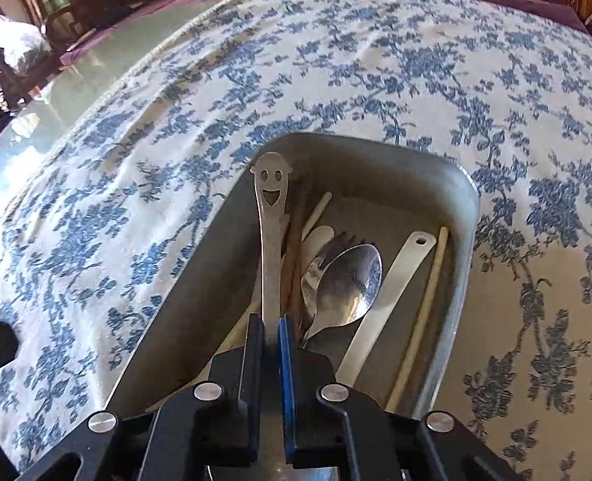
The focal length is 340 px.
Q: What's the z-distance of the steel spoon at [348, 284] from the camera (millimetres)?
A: Roughly 158 mm
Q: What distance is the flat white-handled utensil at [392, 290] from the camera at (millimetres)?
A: Roughly 158 mm
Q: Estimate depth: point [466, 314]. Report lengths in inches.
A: Roughly 6.7 in
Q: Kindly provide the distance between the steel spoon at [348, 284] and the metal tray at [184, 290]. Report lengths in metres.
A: Roughly 0.078 m
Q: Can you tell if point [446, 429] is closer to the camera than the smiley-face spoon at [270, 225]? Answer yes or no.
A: Yes
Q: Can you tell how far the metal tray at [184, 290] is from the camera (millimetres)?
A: Roughly 154 mm
